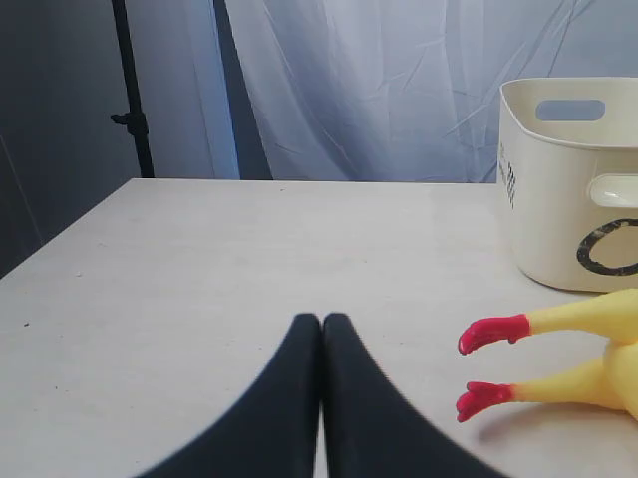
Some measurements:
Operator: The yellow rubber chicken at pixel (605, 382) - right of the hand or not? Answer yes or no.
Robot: yes
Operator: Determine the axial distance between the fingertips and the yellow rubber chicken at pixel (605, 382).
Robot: roughly 15.8 centimeters
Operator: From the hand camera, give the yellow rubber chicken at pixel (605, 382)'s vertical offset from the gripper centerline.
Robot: down by 13.9 centimeters
